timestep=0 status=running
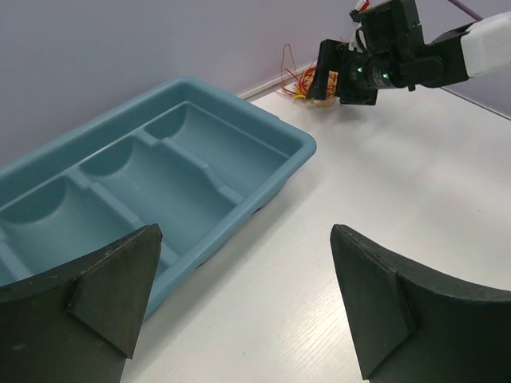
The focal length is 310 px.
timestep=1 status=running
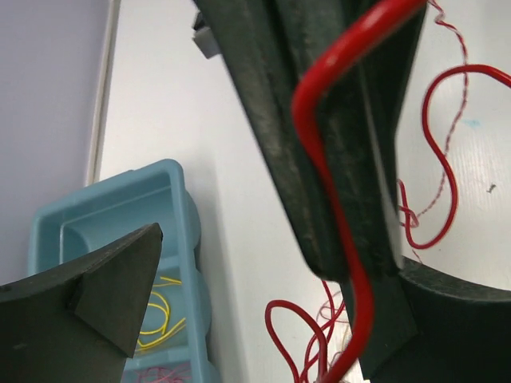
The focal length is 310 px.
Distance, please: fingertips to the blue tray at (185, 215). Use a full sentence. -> The blue tray at (185, 215) lies roughly 26.8 centimetres from the fingertips.
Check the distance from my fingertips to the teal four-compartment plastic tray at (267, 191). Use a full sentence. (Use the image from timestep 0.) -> Measured at the fingertips, my distance to the teal four-compartment plastic tray at (267, 191) is 24.1 centimetres.
